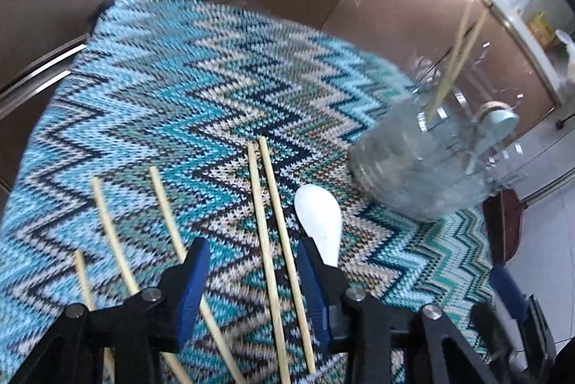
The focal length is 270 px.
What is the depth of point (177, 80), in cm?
22.9
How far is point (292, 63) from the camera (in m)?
0.293
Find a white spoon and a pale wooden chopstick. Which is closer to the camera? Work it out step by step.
White spoon: pixel (317, 208), depth ≈ 21.2 cm
Pale wooden chopstick: pixel (211, 323), depth ≈ 15.2 cm
Comparison: 15.2 < 21.2
Closer to the camera: pale wooden chopstick
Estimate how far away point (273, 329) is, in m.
0.163
